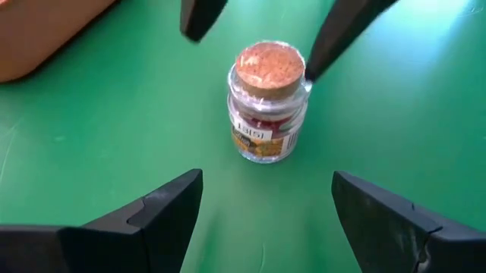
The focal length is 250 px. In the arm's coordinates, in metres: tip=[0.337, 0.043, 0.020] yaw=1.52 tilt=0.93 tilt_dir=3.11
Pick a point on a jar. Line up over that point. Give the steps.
Jar: at (269, 102)
Where the gripper would land: (265, 203)
Offset right in the image ≈ 0.001 m
Offset up in the image ≈ 0.024 m
Image right, in the arm's axes = (cos(yaw), sin(yaw)) = (cos(1.52), sin(1.52)) = (0.051, 0.999)
Image up, in the arm's axes = (-sin(yaw), cos(yaw)) = (-0.999, 0.051)
Move = offset right × image right + offset up × image up = 0.001 × (0.051, 0.999) + 0.024 × (-0.999, 0.051) = (-0.024, 0.002) m
Goal = tip + move = (0.337, 0.043) + (-0.024, 0.002) = (0.313, 0.045) m
Length of the move = √((-0.024)² + 0.002²) = 0.024 m
Lined up to begin with (within 0.02 m)? 0.024 ≥ 0.02, so no
